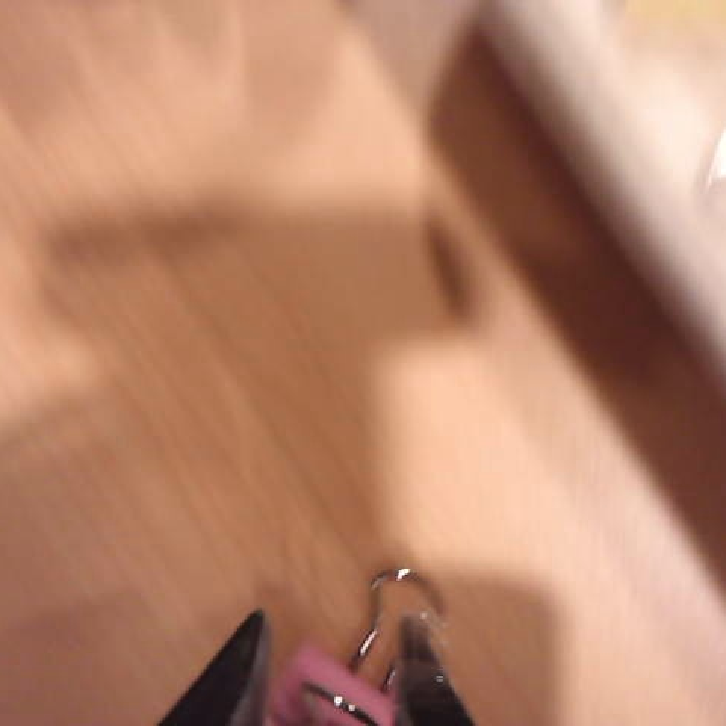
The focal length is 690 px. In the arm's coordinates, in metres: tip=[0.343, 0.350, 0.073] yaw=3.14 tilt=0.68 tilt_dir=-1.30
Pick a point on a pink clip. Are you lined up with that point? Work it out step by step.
Pink clip: at (315, 702)
Spot straight below the gripper: (377, 584)
Gap right in the picture ≈ -0.011 m
Gap up in the picture ≈ -0.022 m
Picture right, in the arm's axes = (cos(yaw), sin(yaw)) = (cos(3.14), sin(3.14)) = (-1.000, 0.002)
Picture up, in the arm's axes = (-sin(yaw), cos(yaw)) = (-0.002, -1.000)
Move = gap right × picture right + gap up × picture up = -0.011 × (-1.000, 0.002) + (-0.022) × (-0.002, -1.000) = (0.011, 0.022) m
New position = tip + move = (0.343, 0.350) + (0.011, 0.022) = (0.354, 0.372) m
Distance to move = √(0.011² + 0.022²) = 0.025 m
Lined up (within 0.02 m)? 0.025 ≥ 0.02, so no
